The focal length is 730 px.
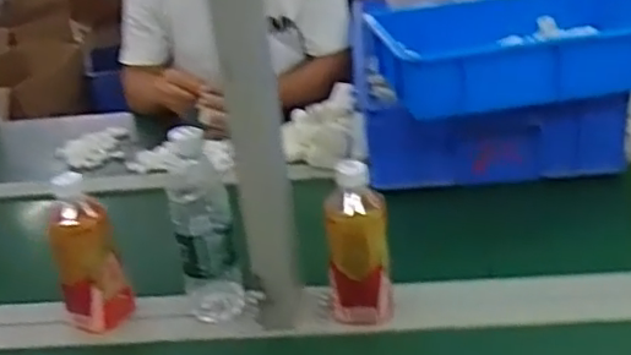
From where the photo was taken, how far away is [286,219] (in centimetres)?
80.8

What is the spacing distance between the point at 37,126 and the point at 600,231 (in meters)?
1.407

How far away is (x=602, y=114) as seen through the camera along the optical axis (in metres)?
1.012

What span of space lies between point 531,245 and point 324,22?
1.952ft

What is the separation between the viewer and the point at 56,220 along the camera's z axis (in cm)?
84.4

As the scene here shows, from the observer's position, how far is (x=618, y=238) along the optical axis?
4.174 ft

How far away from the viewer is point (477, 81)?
36.34 inches

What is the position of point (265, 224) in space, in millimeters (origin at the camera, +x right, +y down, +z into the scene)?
(-53, 50, 786)

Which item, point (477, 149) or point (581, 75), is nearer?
point (581, 75)

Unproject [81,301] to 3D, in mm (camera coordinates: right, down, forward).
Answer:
(-263, 140, 839)

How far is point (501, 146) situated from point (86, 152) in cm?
72.4

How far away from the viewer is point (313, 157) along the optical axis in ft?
3.853

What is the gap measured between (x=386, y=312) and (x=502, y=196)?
0.509 meters

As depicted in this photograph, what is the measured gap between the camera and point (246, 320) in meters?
0.873

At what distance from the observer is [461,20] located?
115.3 cm

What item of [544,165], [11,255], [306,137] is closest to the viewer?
[544,165]

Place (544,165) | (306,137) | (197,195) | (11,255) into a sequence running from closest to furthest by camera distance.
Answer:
(197,195) → (544,165) → (306,137) → (11,255)

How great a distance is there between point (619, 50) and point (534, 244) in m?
0.438

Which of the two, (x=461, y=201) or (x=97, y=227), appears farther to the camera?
(x=461, y=201)

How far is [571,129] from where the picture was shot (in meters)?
1.019

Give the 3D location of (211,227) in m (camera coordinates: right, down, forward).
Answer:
(-0.120, 0.057, 0.857)

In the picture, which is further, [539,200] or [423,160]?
[539,200]

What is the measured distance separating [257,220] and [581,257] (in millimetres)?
731
